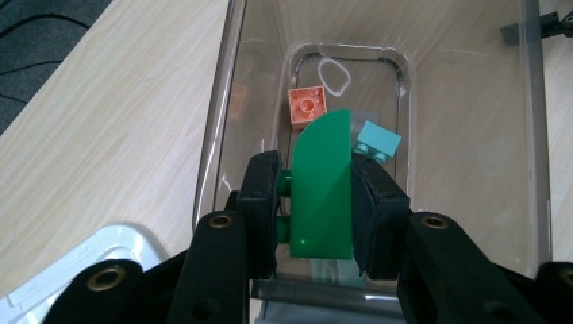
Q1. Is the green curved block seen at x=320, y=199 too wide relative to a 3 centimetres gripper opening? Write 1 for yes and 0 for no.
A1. 0

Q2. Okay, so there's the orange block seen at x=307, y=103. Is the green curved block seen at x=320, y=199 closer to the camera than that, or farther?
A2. Closer.

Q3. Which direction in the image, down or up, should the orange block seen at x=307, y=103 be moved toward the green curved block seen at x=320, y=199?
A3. Down.

